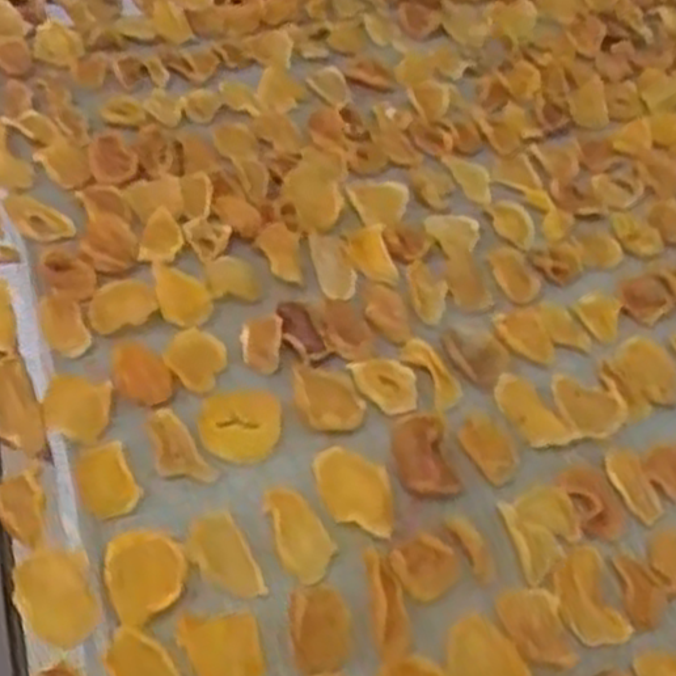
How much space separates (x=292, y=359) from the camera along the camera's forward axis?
40.4 centimetres

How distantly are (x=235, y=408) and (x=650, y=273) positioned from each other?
20.0cm

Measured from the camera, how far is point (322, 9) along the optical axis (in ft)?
1.948

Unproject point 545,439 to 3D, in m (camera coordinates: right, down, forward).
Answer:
(0.076, 0.037, 0.389)

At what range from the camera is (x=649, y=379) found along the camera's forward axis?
41.7cm

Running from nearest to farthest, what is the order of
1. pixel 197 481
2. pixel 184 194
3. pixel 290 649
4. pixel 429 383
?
pixel 290 649
pixel 197 481
pixel 429 383
pixel 184 194

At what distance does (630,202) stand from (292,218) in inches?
6.45

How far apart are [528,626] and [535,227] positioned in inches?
8.13

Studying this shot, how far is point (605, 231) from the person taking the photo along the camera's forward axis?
1.582 ft

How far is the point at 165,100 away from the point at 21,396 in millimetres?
199

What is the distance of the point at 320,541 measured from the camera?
13.65 inches

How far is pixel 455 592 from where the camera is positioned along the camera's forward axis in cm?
34.2

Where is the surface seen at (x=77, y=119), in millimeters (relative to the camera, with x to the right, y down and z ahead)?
(-127, -107, 498)

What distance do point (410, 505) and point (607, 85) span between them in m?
0.307

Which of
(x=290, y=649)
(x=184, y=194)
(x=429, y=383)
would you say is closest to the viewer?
(x=290, y=649)

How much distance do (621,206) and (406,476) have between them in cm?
20.2

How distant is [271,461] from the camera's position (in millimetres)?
373

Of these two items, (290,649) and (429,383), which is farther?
(429,383)

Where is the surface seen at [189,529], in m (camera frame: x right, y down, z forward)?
(-0.050, 0.064, 0.349)

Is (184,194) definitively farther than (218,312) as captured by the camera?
Yes

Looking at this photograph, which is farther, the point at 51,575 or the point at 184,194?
the point at 184,194

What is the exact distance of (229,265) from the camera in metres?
0.441

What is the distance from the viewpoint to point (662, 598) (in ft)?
1.124
